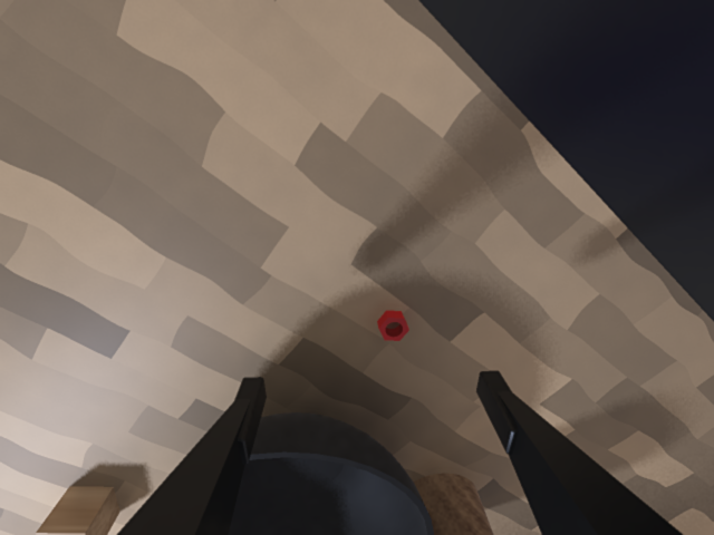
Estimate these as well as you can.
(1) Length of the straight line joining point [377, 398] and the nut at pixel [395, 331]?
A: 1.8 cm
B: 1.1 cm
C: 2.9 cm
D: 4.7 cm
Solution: D
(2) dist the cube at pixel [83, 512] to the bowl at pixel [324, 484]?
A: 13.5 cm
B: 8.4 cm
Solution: A
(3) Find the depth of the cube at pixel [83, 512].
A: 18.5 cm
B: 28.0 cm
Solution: A
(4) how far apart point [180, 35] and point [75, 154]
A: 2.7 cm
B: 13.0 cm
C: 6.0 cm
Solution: C
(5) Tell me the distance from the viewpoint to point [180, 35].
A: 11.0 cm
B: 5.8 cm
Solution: A
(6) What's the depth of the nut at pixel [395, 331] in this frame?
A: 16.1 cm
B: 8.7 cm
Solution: A
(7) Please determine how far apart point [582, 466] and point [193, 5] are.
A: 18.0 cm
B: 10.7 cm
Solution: A
